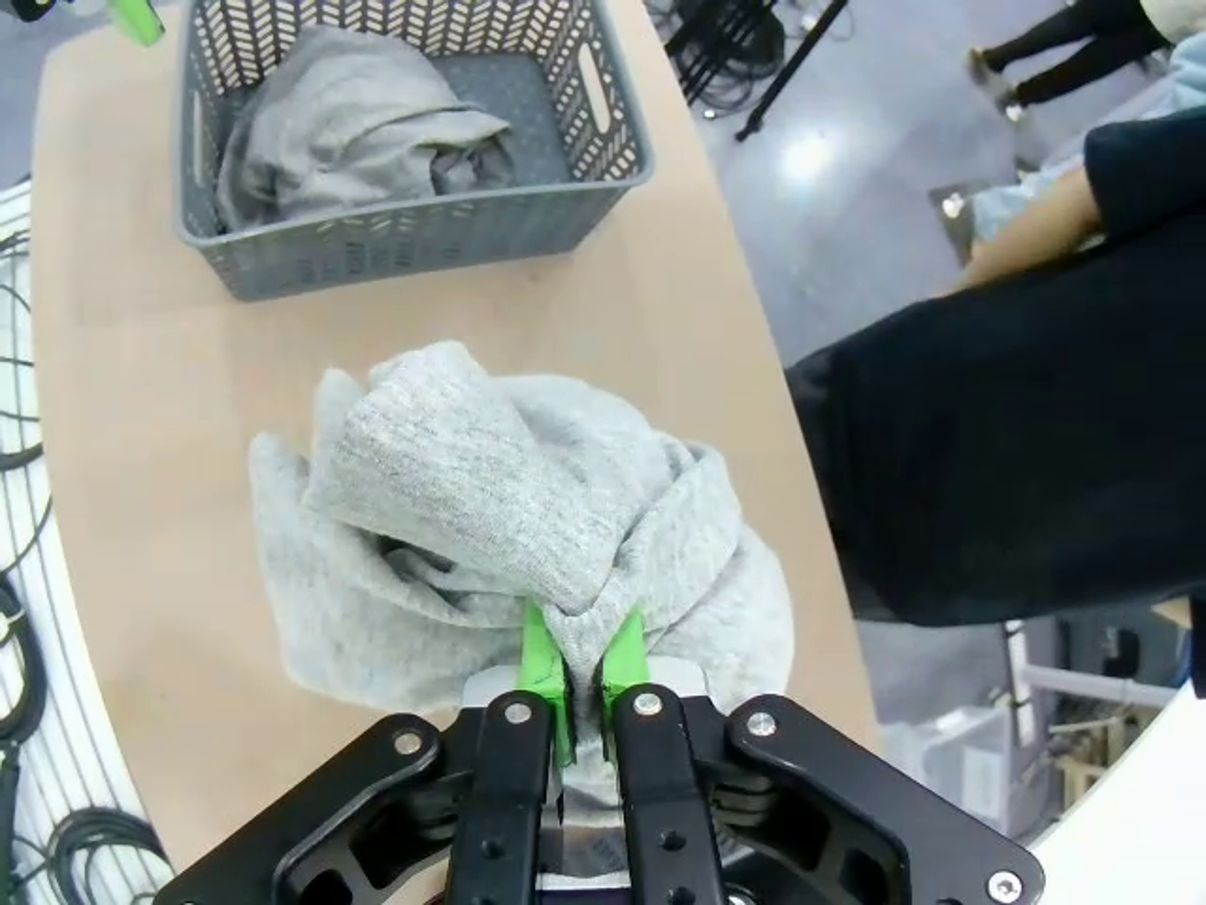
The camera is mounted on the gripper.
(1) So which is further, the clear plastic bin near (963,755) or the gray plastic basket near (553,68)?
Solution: The clear plastic bin.
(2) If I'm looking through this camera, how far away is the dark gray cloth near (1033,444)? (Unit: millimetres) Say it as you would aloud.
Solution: Four hundred sixty-six millimetres.
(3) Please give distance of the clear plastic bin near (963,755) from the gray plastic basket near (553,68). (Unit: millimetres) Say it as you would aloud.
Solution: One thousand eight hundred ninety-three millimetres.
